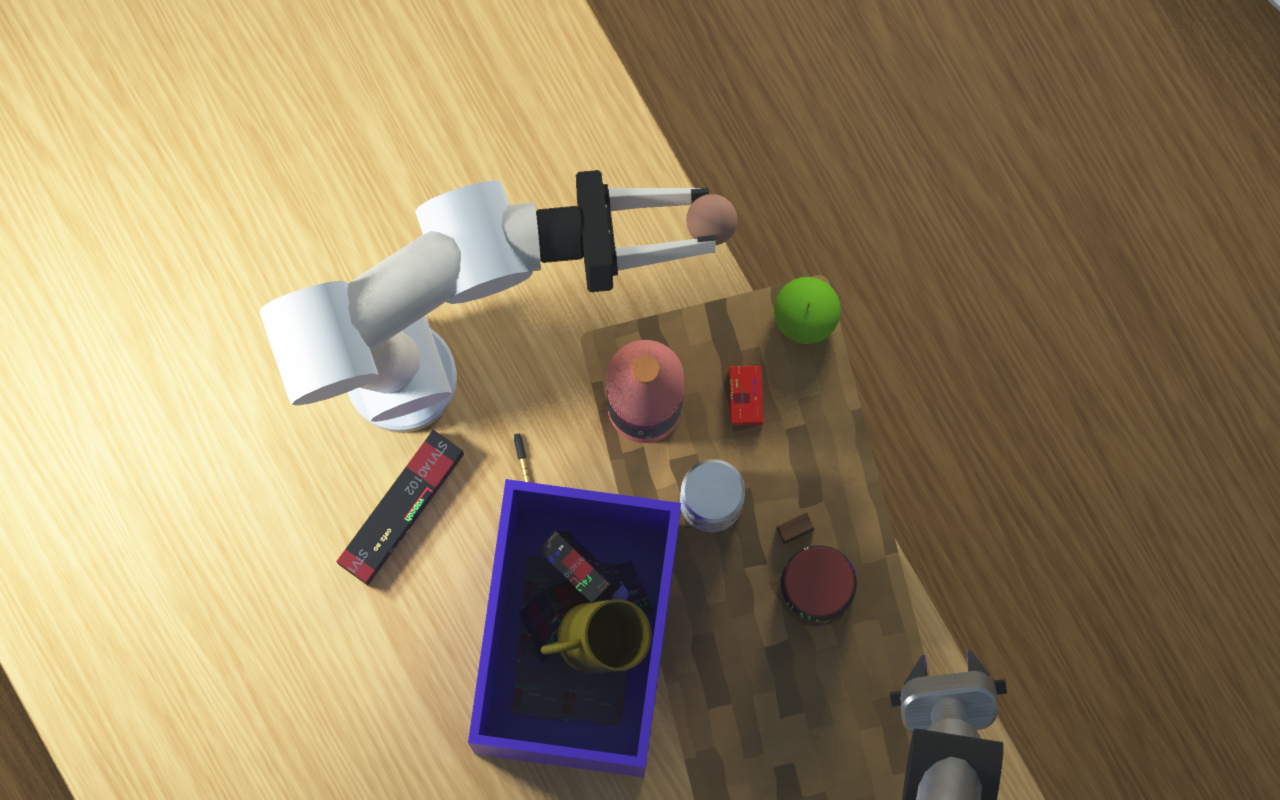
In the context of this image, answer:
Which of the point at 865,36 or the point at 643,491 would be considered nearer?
the point at 643,491

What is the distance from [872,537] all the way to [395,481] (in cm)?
56.3

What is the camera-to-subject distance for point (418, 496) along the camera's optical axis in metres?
5.242

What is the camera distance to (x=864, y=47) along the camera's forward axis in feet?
19.856

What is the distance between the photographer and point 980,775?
15.865 ft

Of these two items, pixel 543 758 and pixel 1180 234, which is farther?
pixel 1180 234

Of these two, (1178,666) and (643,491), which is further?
(1178,666)

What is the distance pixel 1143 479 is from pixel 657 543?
959mm

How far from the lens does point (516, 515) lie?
17.200 ft

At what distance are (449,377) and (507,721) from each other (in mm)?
408

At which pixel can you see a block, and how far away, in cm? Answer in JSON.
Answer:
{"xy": [795, 528], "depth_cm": 524.8}

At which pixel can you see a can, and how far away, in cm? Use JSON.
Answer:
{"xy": [712, 495], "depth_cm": 517.0}

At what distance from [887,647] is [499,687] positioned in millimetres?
456

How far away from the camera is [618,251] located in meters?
4.916

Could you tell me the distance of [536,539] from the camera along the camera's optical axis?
527.0 cm

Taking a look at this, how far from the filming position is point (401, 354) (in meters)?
5.057

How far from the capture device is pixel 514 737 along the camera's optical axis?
5.238m

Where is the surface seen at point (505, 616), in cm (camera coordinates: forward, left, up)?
(525.8, 15.7, -25.3)

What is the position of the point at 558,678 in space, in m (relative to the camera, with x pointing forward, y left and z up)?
(5.238, 0.095, -0.325)
